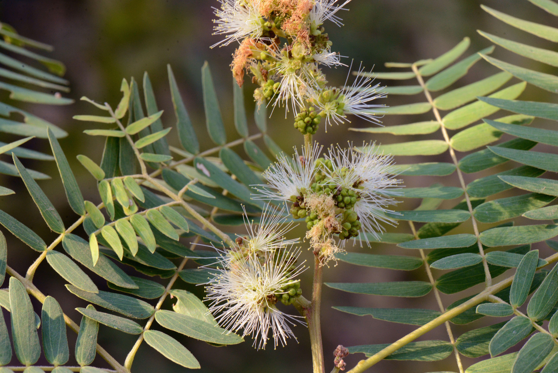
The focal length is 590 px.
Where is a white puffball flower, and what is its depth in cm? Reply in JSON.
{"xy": [255, 295], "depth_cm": 14.3}
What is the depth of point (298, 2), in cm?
14.0
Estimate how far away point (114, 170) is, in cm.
17.5
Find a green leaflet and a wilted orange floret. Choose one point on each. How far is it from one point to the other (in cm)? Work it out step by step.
Green leaflet: at (393, 314), depth ~ 15.7 cm
Wilted orange floret: at (241, 59), depth ~ 14.9 cm
Offset in the image plane ~ 7.7 cm
Depth offset = 15.7 - 14.9 = 0.8 cm
Straight-line distance = sqrt(offset in the image plane**2 + depth offset**2) = sqrt(7.7**2 + 0.8**2) = 7.7 cm
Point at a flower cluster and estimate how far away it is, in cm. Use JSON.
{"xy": [333, 193], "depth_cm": 14.0}
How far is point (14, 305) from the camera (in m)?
0.134
